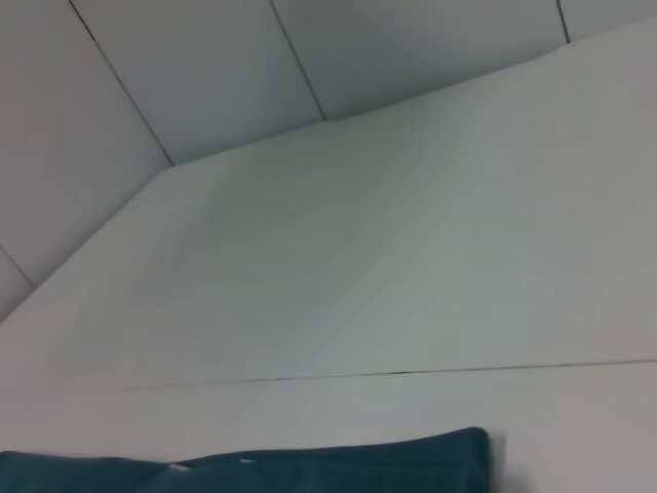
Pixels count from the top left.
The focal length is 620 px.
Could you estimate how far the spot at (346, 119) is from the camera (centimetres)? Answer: Looking through the camera, the spot at (346, 119) is about 100.2 centimetres away.
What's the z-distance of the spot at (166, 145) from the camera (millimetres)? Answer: The spot at (166, 145) sits 1212 millimetres from the camera.
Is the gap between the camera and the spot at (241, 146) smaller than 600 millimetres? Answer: No
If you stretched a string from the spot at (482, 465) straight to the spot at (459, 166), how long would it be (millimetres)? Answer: Taking depth into account, the spot at (482, 465) and the spot at (459, 166) are 400 millimetres apart.
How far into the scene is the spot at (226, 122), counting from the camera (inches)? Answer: The distance from the camera to the spot at (226, 122) is 44.1 inches.
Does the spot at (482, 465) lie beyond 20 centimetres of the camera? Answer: Yes
